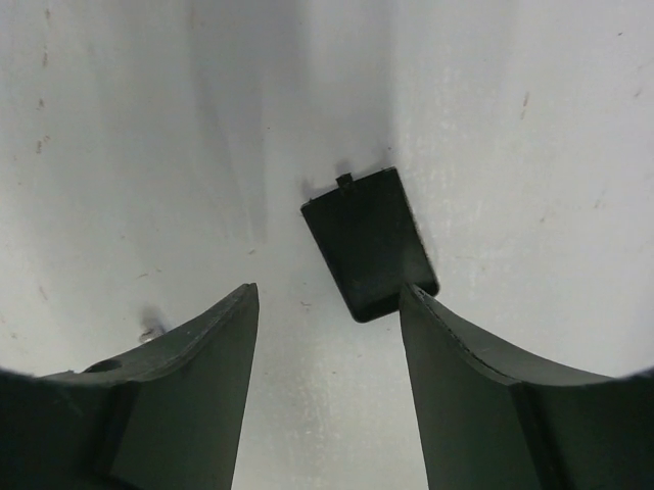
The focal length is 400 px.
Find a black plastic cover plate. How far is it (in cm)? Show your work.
Location: (362, 225)
Edge pixels: (325, 259), (415, 226)
Apparent size = √((415 − 325)² + (259 − 226)²) = 96 px
Actual size ≈ 3.8 cm
Distance from the camera = focal length × actual size ÷ apparent size = 400 × 3.8 ÷ 96 = 15.8 cm
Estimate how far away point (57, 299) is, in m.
0.172
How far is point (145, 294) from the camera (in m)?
0.171
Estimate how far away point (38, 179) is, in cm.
15.2
